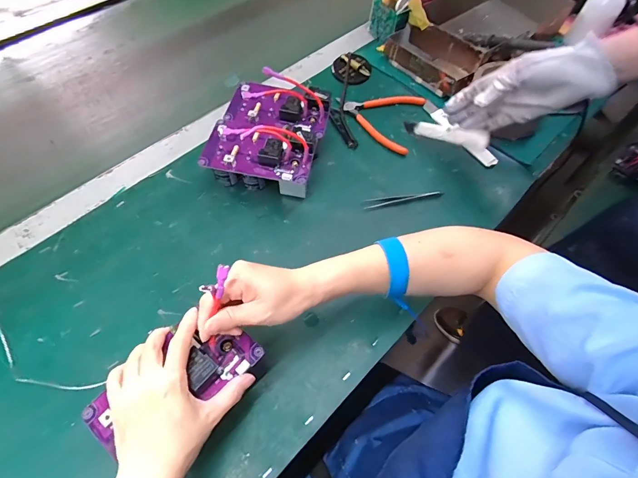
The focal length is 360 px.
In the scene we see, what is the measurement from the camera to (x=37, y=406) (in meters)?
0.354

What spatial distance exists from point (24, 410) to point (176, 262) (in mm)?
199

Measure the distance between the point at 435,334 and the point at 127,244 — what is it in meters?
0.979

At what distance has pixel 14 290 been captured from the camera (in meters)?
0.411

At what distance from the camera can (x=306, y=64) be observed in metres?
0.629

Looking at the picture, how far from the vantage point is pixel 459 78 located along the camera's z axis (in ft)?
1.907

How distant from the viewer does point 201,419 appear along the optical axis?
289 millimetres

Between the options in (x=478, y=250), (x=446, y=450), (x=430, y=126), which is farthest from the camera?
(x=430, y=126)

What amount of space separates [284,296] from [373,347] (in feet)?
0.507

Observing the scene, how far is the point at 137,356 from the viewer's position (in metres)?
0.314

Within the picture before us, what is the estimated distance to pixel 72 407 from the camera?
0.351 metres

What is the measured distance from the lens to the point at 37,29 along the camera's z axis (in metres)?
0.668

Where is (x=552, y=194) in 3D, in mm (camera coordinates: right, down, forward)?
(760, -143, 1147)

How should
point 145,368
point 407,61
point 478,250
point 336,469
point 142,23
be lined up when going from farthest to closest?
point 142,23, point 407,61, point 336,469, point 478,250, point 145,368

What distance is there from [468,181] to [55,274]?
1.833ft

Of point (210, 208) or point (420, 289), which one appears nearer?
point (420, 289)

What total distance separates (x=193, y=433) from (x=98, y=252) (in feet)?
0.894

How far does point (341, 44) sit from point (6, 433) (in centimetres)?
70.6

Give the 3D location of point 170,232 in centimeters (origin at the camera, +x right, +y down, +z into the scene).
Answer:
(-19.0, -0.9, 46.1)

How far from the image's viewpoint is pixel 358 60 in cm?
61.9

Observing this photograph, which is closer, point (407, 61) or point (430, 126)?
point (430, 126)

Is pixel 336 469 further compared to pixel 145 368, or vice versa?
pixel 336 469

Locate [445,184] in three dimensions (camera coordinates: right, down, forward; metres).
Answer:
(0.188, -0.081, 0.526)
